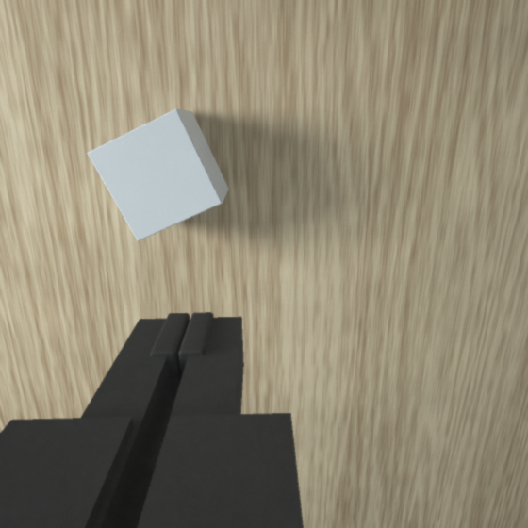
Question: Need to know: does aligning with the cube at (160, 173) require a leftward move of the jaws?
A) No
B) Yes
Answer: B

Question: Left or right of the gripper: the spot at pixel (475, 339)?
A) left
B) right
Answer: B

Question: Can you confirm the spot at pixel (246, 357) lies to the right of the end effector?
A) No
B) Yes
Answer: B

